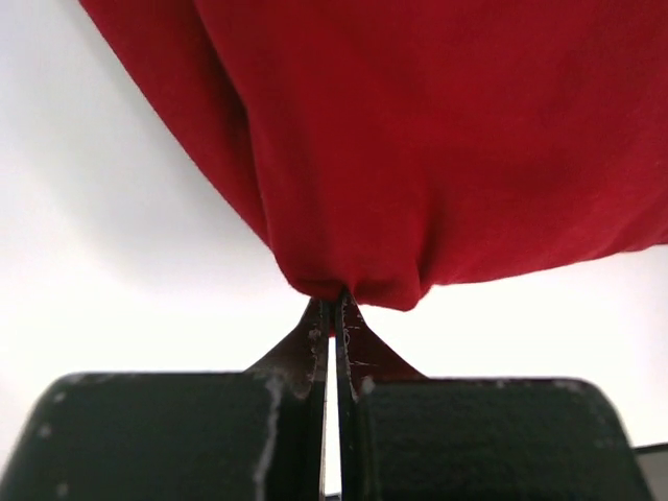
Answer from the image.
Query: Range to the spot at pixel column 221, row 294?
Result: Around 6.9 in
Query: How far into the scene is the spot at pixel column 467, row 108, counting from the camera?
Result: Around 5.1 in
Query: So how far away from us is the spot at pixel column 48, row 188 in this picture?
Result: Around 5.8 in
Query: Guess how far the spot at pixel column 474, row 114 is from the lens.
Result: Around 5.2 in
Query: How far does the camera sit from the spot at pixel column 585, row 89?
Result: Around 5.2 in
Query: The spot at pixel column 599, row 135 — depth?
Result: Around 5.5 in
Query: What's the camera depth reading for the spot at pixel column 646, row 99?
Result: Around 5.2 in
